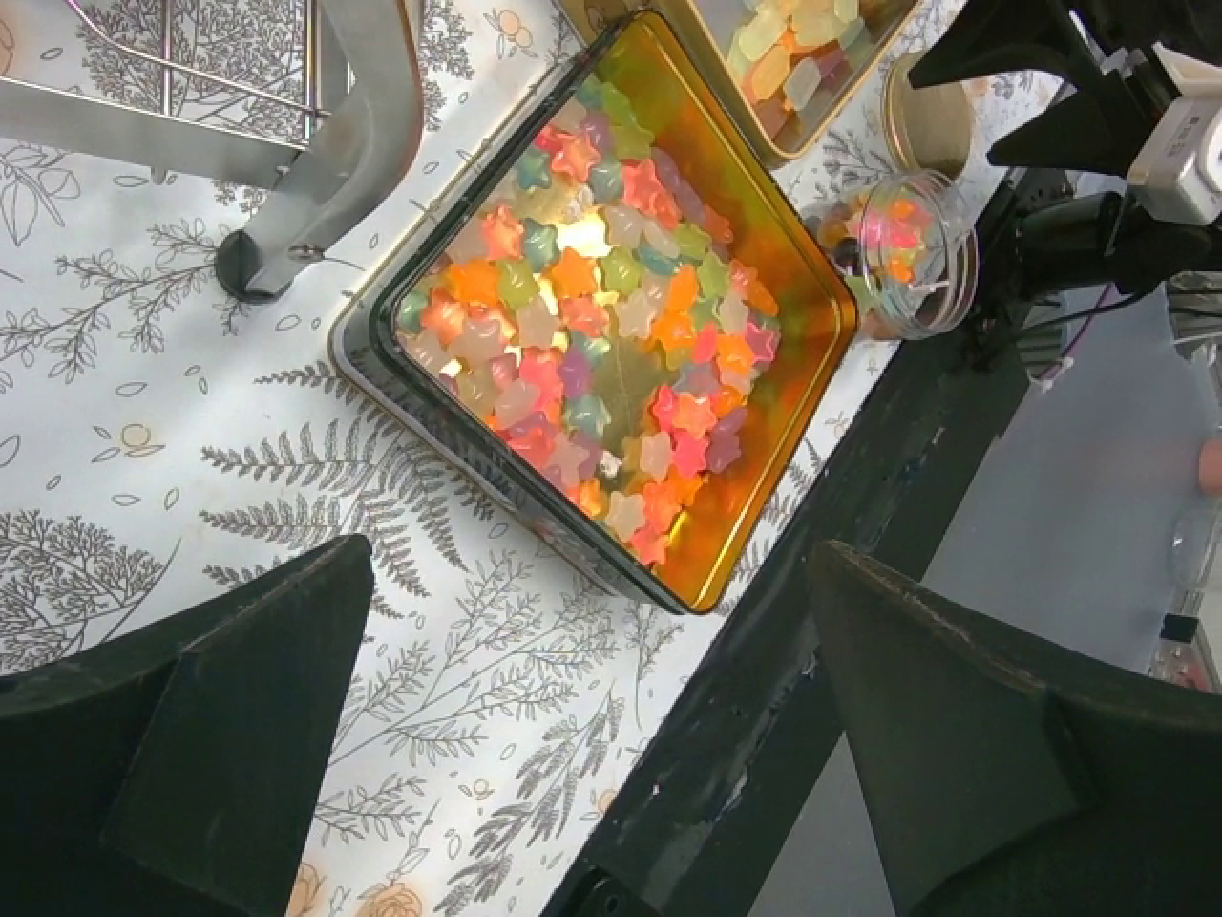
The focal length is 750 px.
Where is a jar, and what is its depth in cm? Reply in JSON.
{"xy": [898, 237], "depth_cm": 37.8}
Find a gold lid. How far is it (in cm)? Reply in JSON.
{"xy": [927, 123], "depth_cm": 46.2}
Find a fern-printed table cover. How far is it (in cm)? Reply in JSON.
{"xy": [188, 447], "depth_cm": 23.3}
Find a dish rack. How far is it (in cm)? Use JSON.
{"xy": [325, 176], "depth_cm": 15.9}
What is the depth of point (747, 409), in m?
0.353
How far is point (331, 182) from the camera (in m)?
0.155
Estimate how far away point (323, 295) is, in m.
0.257
